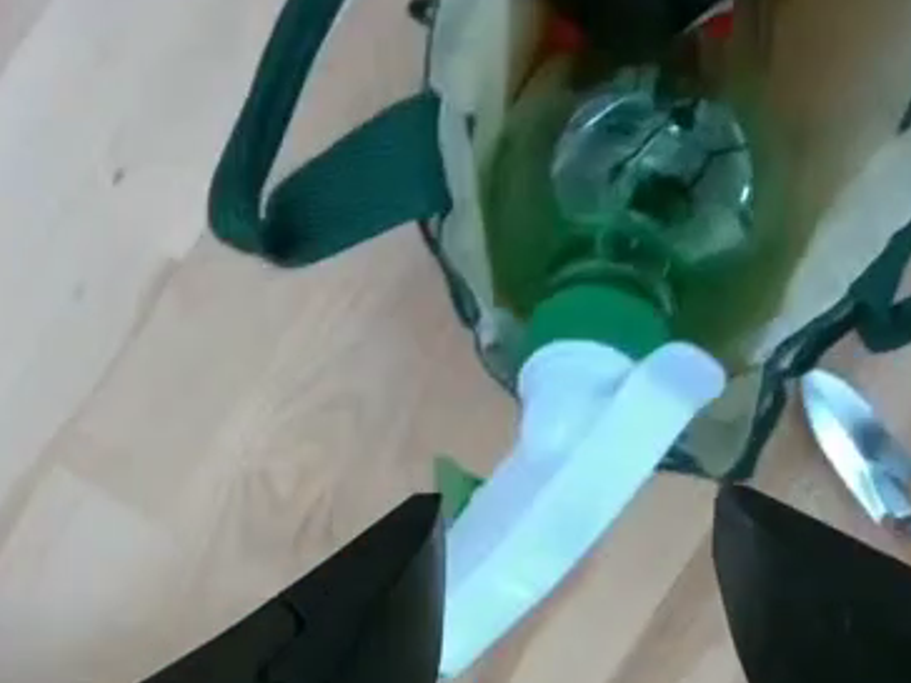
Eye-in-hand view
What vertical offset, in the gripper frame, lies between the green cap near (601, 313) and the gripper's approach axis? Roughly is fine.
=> That's 12 mm up, gripper frame.
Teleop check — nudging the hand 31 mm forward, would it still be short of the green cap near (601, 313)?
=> Yep.
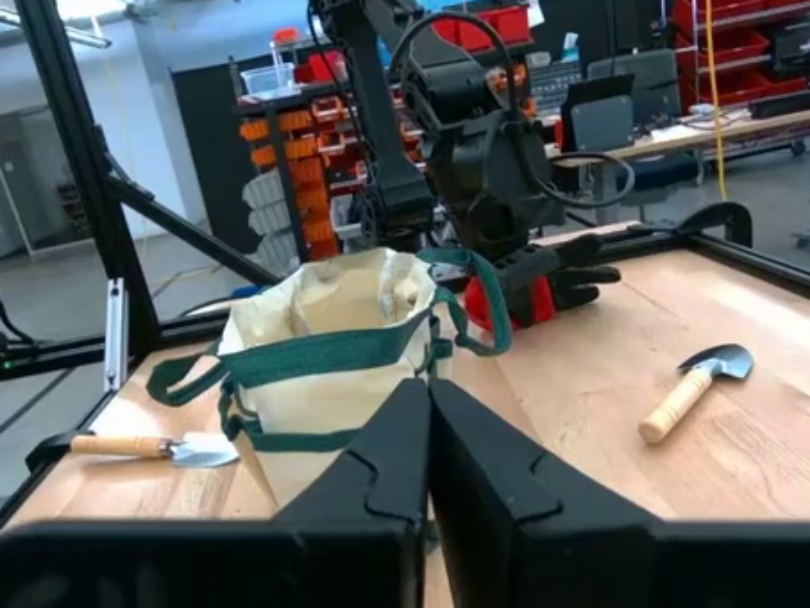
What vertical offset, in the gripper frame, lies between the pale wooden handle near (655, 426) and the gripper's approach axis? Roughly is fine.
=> That's 154 mm down, gripper frame.
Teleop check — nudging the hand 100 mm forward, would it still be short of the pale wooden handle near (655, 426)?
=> Yep.
